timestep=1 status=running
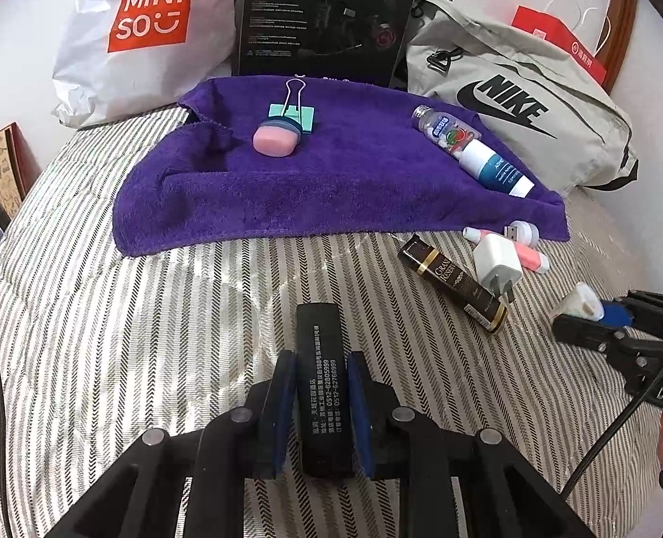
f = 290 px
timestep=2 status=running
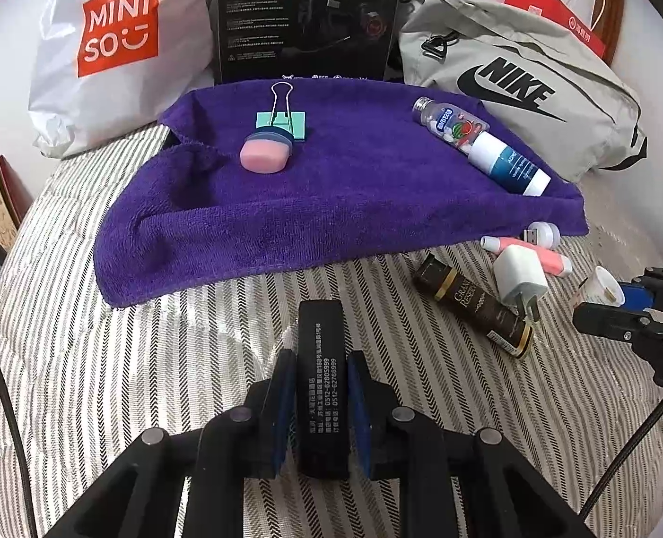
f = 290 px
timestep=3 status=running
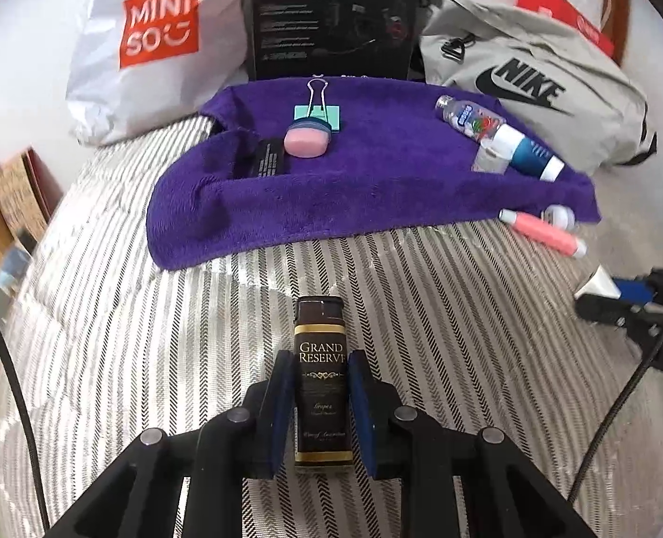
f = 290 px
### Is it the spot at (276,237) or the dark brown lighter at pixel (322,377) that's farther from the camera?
The spot at (276,237).

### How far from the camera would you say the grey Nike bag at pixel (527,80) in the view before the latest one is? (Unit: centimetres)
Around 23.4 centimetres.

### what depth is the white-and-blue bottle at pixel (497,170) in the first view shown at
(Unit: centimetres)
Around 22.9 centimetres.

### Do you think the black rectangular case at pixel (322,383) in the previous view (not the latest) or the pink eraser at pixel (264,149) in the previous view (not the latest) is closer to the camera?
The black rectangular case.

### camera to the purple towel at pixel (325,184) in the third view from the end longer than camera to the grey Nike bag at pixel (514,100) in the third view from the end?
No.

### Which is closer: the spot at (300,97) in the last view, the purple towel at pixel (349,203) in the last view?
The purple towel at pixel (349,203) in the last view.

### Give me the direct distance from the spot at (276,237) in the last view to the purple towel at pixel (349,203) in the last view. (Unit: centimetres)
Around 4.5 centimetres.

